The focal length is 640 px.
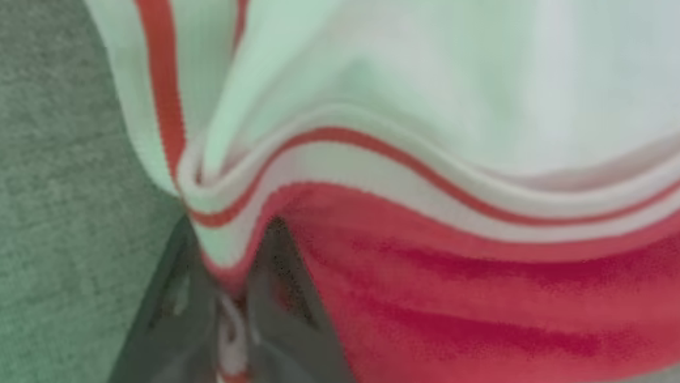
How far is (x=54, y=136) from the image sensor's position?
9.1cm

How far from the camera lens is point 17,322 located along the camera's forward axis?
0.319 ft

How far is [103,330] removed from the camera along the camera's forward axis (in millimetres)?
102

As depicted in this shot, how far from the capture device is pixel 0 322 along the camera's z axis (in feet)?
0.317
